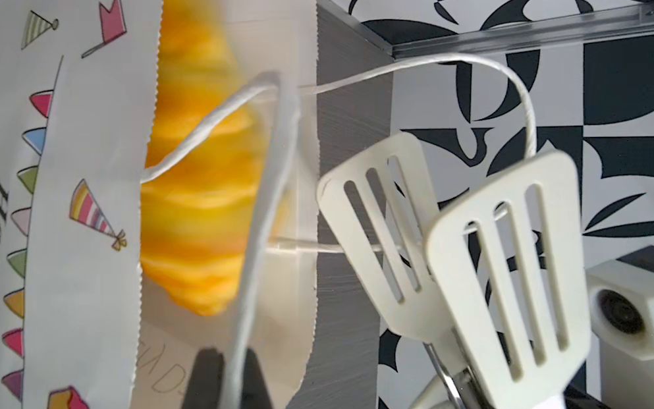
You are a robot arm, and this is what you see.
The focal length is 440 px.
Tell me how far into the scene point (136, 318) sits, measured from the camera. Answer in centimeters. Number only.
13.5
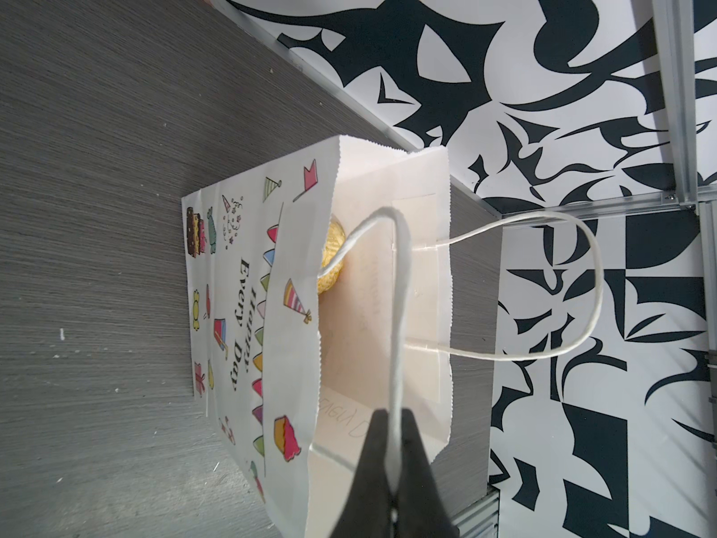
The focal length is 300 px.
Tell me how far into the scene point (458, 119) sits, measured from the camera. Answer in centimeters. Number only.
55.6
